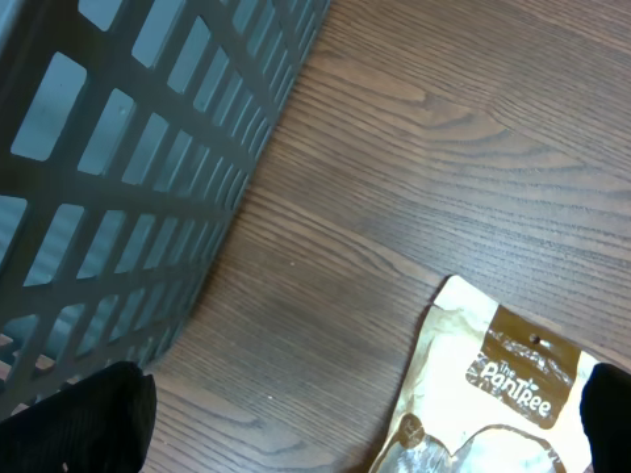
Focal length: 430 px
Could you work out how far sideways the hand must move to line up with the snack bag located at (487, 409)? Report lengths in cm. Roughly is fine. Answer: 9 cm right
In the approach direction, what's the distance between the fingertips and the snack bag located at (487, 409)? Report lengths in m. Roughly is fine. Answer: 0.15 m
